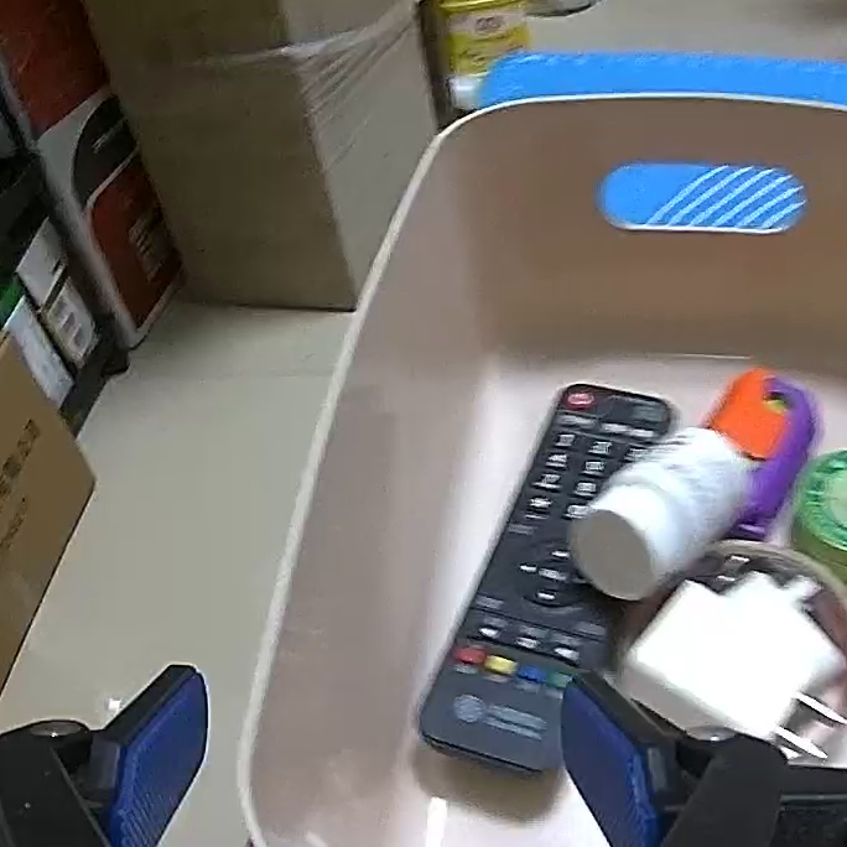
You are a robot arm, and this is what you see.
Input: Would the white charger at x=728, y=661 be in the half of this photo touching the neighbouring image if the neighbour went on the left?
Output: no
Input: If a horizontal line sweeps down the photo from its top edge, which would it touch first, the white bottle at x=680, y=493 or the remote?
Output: the white bottle
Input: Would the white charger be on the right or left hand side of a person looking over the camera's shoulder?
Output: right
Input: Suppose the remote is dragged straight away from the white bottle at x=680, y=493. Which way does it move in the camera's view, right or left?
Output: left
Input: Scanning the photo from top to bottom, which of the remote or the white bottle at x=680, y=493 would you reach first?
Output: the white bottle
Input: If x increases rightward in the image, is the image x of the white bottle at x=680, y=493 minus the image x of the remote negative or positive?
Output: positive
